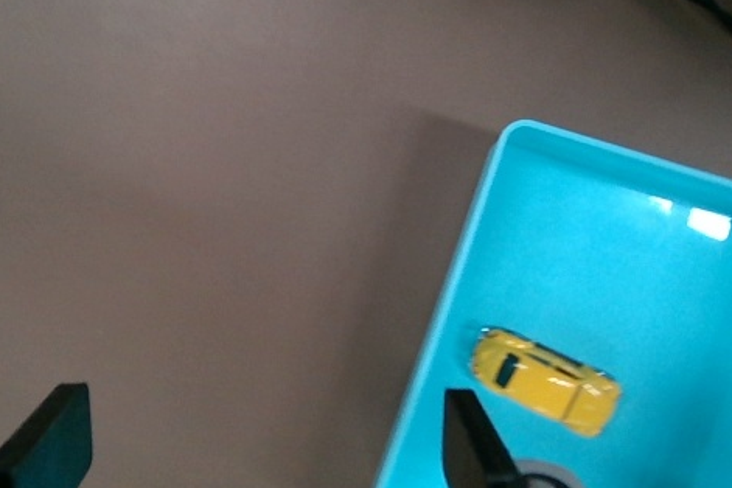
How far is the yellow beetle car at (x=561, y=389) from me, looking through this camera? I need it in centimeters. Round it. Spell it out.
forty-three centimetres

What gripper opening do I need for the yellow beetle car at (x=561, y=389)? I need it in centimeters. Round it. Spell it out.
four centimetres

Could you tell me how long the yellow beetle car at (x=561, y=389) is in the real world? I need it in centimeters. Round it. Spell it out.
ten centimetres

